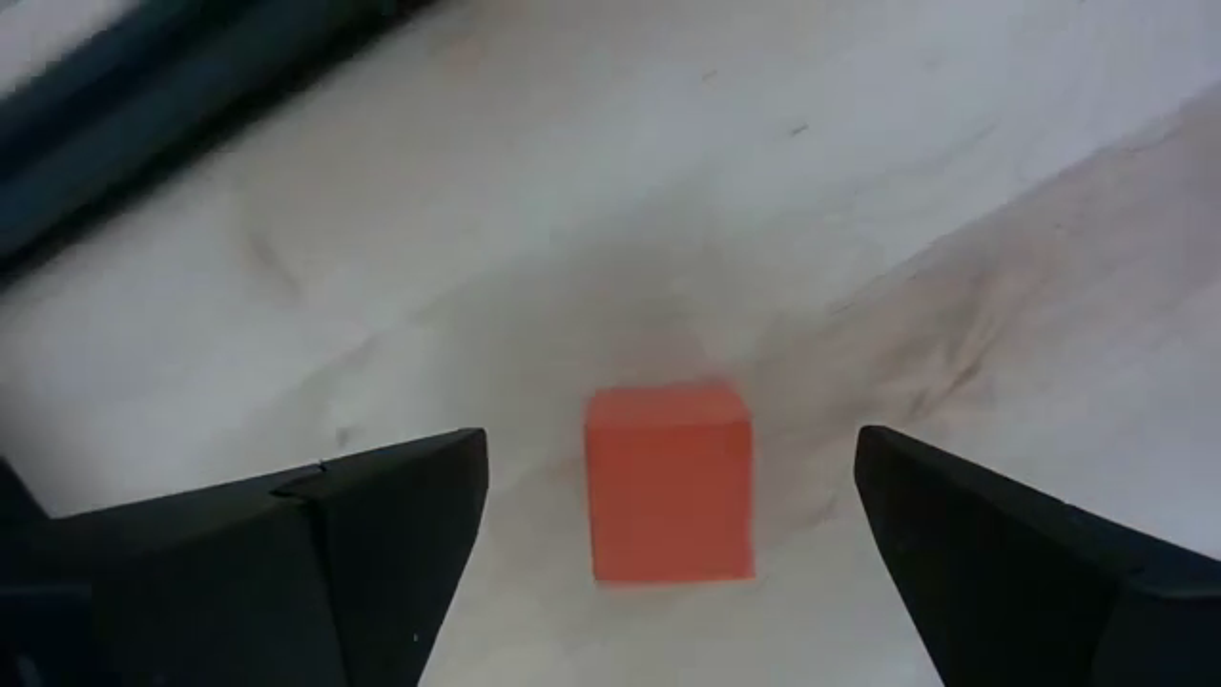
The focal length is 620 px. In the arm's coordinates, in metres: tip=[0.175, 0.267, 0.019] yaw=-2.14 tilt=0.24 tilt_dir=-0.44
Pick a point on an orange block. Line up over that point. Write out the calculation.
Orange block: pixel (668, 436)
Spot straight below the gripper: (673, 457)
Error right in the image ≈ -0.001 m
Error up in the image ≈ 0.004 m
Image right, in the arm's axes = (cos(yaw), sin(yaw)) = (cos(-2.14), sin(-2.14)) = (-0.539, -0.842)
Image up, in the arm's axes = (-sin(yaw), cos(yaw)) = (0.842, -0.539)
Move = error right × image right + error up × image up = -0.001 × (-0.539, -0.842) + 0.004 × (0.842, -0.539) = (0.004, -0.001) m
Goal = tip + move = (0.175, 0.267) + (0.004, -0.001) = (0.179, 0.266) m
Distance to move = √(0.004² + (-0.001)²) = 0.004 m
Lined up to begin with (within 0.02 m)? 0.004 < 0.02, so yes
